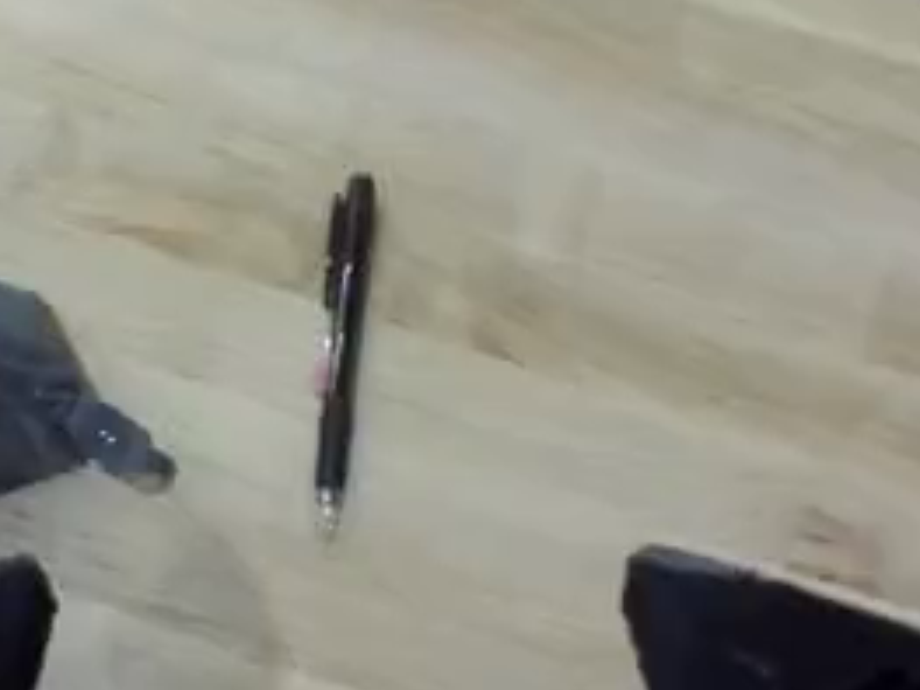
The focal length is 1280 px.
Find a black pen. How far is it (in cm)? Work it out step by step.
Location: (358, 204)
Opposite edges: (332, 534), (356, 178)
Size in pixels = √((356 - 332)² + (534 - 178)²) = 357 px
Actual size ≈ 13.9 cm
Depth = focal length · actual size / size in pixels = 1280 · 13.9 / 357 = 49.8 cm
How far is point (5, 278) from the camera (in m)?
0.486
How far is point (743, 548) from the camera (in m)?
0.473
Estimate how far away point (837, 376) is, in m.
0.493
